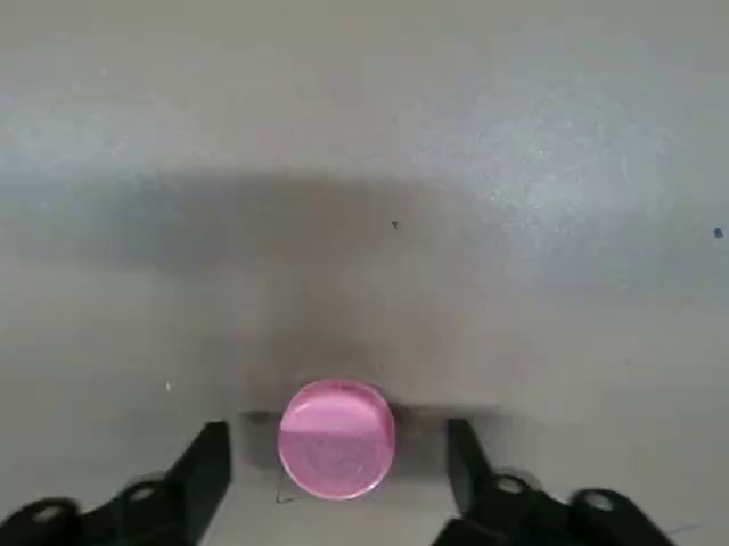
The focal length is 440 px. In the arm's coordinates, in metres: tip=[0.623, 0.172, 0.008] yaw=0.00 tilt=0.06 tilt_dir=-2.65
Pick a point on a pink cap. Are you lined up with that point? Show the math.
Pink cap: at (338, 439)
Spot straight below the gripper: (341, 429)
Gap right in the image ≈ 0.001 m
Gap up in the image ≈ 0.003 m
Image right, in the arm's axes = (cos(yaw), sin(yaw)) = (cos(0.00), sin(0.00)) = (1.000, 0.000)
Image up, in the arm's axes = (-sin(yaw), cos(yaw)) = (0.000, 1.000)
Move = gap right * image right + gap up * image up = 0.001 * (1.000, 0.000) + 0.003 * (0.000, 1.000) = (0.001, 0.003) m
New position = tip + move = (0.623, 0.172) + (0.001, 0.003) = (0.624, 0.175) m
Length of the move = sqrt(0.001^2 + 0.003^2) = 0.003 m
Lined up (within 0.02 m)? 0.003 < 0.02, so yes
